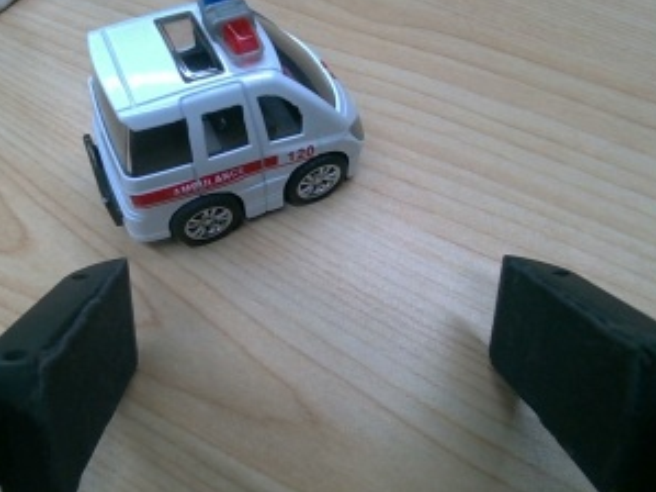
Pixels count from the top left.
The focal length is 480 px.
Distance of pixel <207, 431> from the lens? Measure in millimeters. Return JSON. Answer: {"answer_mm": 95}
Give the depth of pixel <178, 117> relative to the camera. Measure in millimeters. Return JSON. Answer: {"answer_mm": 92}
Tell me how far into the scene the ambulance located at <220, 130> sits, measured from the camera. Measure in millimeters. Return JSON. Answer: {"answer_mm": 101}
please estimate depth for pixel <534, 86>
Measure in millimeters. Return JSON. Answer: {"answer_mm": 156}
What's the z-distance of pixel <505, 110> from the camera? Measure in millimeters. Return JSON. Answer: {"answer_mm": 150}
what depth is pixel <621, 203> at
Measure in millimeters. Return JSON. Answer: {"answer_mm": 137}
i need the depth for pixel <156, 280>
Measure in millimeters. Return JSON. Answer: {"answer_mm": 111}
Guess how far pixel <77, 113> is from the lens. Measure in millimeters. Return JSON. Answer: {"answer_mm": 134}
